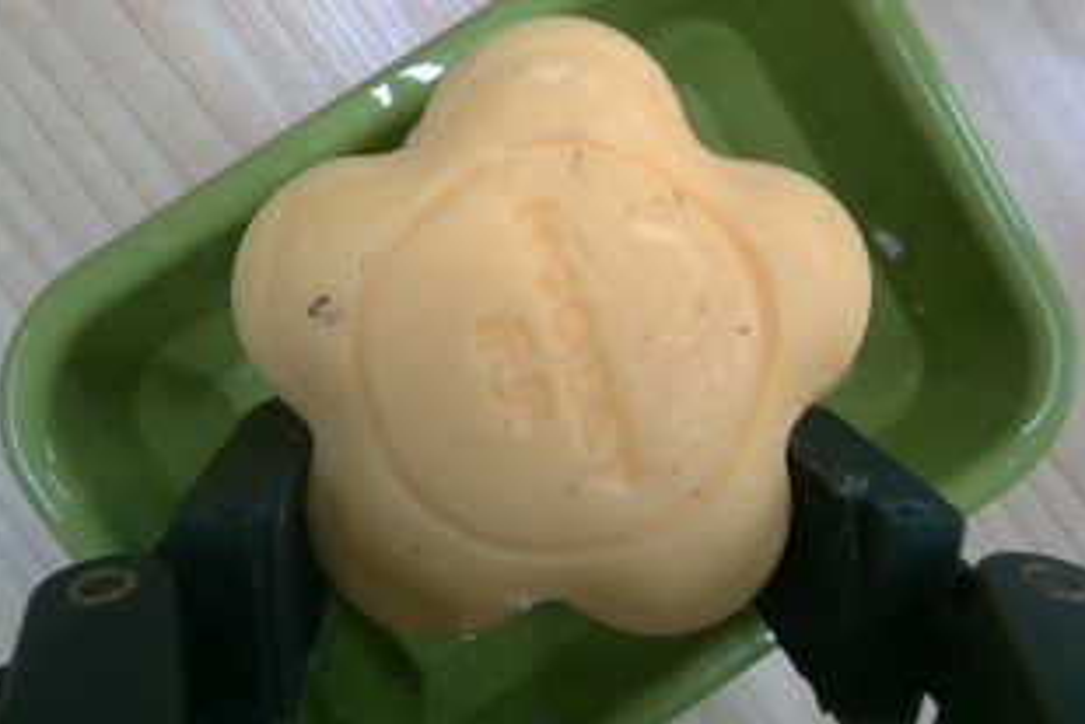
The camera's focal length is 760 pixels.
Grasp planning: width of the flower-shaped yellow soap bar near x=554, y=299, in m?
0.061 m
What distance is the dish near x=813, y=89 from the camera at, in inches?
4.1 in
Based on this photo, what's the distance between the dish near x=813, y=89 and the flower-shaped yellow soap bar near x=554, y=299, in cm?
6.6 cm
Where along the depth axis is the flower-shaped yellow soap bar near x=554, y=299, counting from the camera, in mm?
65 mm
